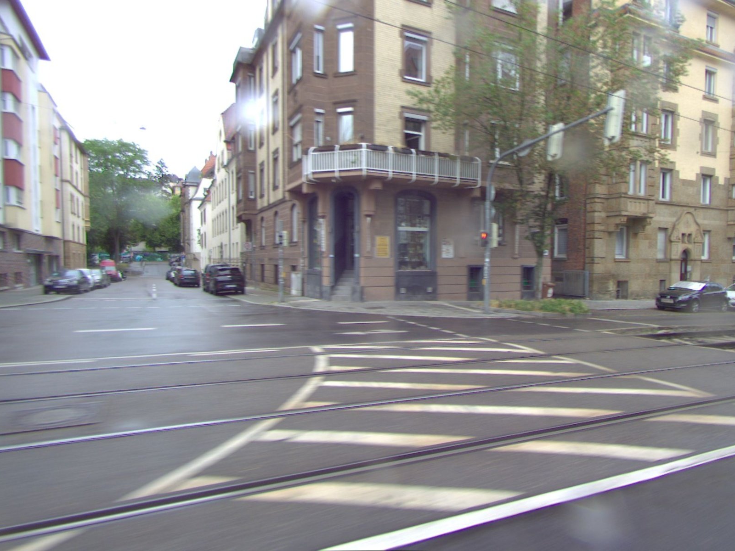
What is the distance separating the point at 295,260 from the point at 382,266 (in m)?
5.97

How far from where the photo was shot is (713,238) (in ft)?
96.3

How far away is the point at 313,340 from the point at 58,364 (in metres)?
4.23

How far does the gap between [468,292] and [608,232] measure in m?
10.1

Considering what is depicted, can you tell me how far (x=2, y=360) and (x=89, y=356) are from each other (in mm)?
1109

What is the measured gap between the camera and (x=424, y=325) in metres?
12.0

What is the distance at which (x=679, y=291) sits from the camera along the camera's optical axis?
818 inches

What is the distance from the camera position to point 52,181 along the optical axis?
41.3m

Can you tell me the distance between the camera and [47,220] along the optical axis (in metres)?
39.7

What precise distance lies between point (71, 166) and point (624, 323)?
205 feet

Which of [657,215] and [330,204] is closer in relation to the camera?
[330,204]

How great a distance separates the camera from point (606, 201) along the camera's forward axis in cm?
2453

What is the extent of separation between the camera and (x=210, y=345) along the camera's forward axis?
8520 millimetres

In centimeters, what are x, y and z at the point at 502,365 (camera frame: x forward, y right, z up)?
(698, 210, -134)

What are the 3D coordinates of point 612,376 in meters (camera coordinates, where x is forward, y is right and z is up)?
(6.52, 3.57, -1.41)

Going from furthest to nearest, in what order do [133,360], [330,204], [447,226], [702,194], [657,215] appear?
[702,194] → [657,215] → [447,226] → [330,204] → [133,360]

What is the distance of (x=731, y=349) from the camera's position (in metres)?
8.91

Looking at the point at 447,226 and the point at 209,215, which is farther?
the point at 209,215

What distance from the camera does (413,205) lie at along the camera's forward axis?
77.0ft

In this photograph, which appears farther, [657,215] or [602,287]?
[657,215]

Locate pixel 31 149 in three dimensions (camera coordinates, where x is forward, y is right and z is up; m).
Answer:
(37.96, -27.73, 9.98)

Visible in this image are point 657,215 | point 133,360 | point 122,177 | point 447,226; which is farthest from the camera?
point 122,177

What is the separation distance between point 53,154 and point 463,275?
41061 mm
